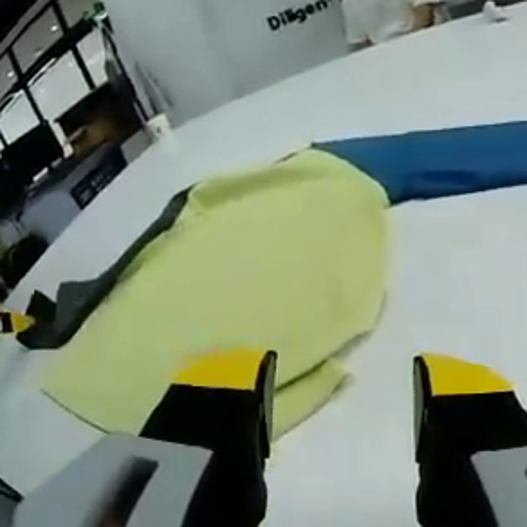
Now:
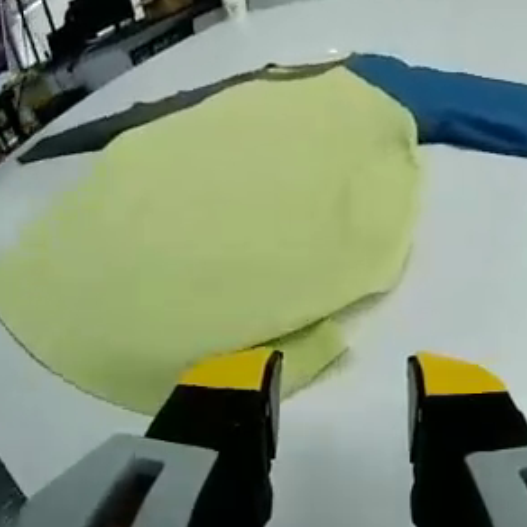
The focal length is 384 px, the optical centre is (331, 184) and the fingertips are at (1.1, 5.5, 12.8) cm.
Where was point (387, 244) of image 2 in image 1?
[368, 293]
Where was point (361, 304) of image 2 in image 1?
[353, 343]
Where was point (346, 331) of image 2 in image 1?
[345, 362]
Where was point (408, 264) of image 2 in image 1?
[385, 306]
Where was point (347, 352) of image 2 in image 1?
[348, 376]
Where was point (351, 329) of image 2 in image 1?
[348, 361]
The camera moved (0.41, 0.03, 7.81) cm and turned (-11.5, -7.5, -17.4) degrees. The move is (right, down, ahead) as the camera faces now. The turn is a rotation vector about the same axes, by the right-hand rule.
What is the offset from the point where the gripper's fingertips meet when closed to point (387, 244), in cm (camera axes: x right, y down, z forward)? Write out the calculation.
Same point in image 1: (368, 293)
Lens distortion: too large to triangulate
Depth ≈ 20.3 cm
Right of the camera = (x - centre x) · depth / focal length = (387 - 331) · 20.3 / 384 = 3.0 cm
Down from the camera = (y - centre y) · depth / focal length = (244 - 184) · 20.3 / 384 = 3.2 cm
Offset = (right, down, depth) - fingertips = (3.0, 3.2, 20.3) - (1.1, 5.5, 12.8) = (1.9, -2.3, 7.5) cm
If I closed now, would that point be between the fingertips? no
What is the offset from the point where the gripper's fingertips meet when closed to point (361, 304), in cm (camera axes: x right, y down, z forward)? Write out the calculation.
Same point in image 1: (353, 343)
Lens distortion: too large to triangulate
Depth ≈ 17.6 cm
Right of the camera ≈ 1.4 cm
Down from the camera ≈ 5.7 cm
Offset = (right, down, depth) - fingertips = (1.4, 5.7, 17.6) - (1.1, 5.5, 12.8) = (0.3, 0.2, 4.8) cm
If I closed now, would that point be between the fingertips? no
